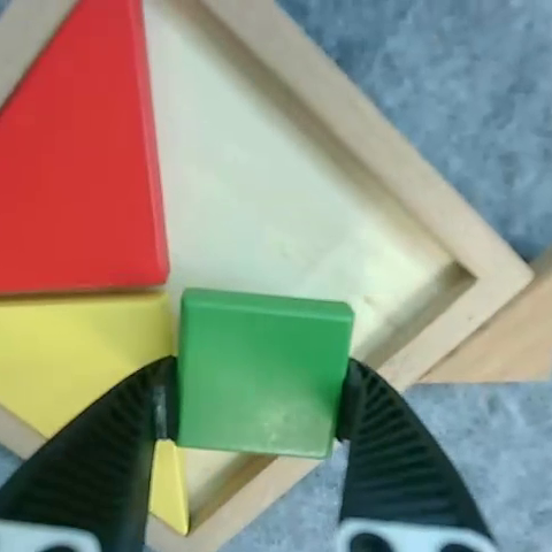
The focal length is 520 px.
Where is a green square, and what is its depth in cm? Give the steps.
Position in the image: (262, 359)
Edge pixels: (178, 367), (343, 381)
Span in the image = sqrt((343 - 178)^2 + (381 - 367)^2) = 166 px
Physical span: about 3.5 cm
Depth = focal length * physical span / span in the image = 520 * 3.5 / 166 = 11.0 cm
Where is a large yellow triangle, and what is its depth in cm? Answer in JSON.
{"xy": [48, 355], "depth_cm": 12.4}
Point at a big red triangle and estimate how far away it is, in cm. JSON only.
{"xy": [51, 207], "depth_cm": 11.2}
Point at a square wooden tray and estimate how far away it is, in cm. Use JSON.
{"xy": [296, 192], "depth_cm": 11.9}
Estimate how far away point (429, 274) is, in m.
0.124
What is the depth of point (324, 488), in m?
0.147
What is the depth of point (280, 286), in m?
0.125
